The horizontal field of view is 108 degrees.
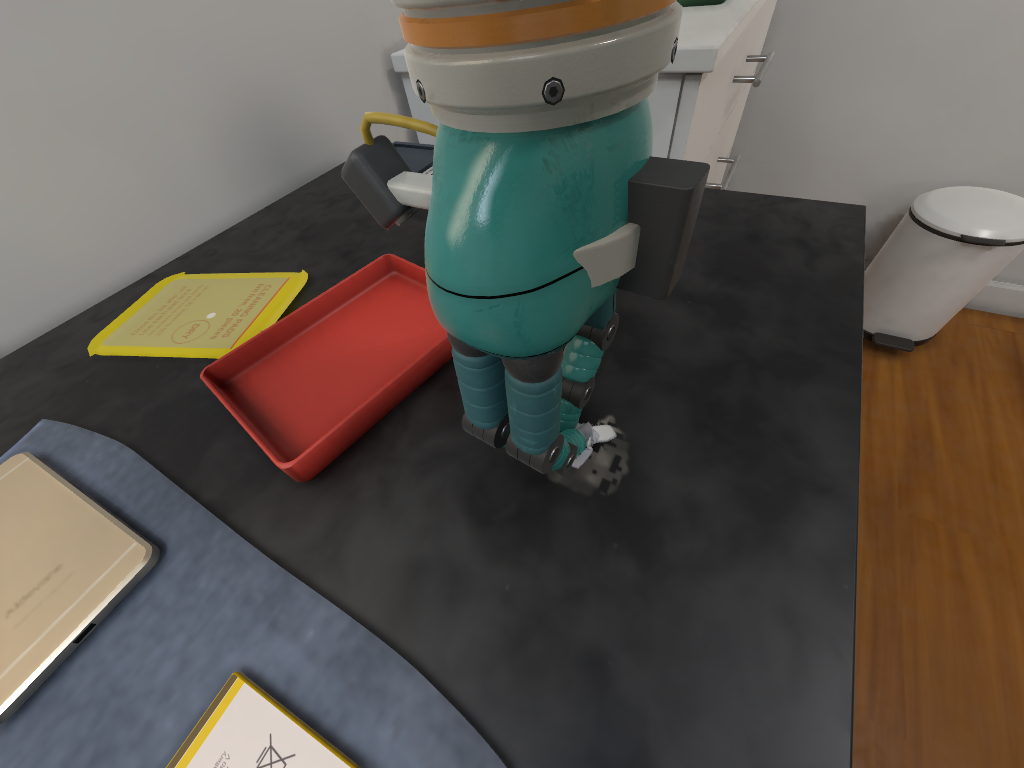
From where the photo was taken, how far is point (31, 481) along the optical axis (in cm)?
22.9

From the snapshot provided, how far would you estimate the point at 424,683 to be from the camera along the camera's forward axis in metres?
0.151

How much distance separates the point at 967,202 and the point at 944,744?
3.785 ft

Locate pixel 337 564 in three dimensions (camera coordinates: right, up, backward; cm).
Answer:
(-8.7, -9.0, -18.7)

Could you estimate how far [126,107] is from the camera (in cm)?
36.1

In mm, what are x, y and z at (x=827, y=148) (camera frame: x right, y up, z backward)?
(934, 697, -1111)

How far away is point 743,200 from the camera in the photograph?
1.176ft

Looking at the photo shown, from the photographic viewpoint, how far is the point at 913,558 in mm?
796

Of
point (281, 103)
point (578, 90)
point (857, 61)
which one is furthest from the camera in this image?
point (857, 61)

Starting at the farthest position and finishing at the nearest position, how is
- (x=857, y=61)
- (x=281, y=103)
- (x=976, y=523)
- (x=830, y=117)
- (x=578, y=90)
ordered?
(x=830, y=117), (x=857, y=61), (x=976, y=523), (x=281, y=103), (x=578, y=90)

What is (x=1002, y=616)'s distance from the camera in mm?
721

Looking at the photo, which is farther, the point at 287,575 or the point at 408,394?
the point at 408,394

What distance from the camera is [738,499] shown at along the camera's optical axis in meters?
0.185

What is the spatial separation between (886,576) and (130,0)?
1424 mm

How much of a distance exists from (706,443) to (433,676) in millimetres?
172

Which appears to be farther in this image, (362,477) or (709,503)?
(362,477)

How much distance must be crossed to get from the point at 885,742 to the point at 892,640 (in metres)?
0.171

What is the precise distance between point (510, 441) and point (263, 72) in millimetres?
572

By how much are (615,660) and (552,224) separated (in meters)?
0.165

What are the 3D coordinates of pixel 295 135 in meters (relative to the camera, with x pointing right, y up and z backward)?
(-0.286, 0.329, -0.496)

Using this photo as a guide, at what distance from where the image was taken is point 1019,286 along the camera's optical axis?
1.112m

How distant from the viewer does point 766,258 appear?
0.300 meters

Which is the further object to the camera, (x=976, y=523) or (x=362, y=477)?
(x=976, y=523)
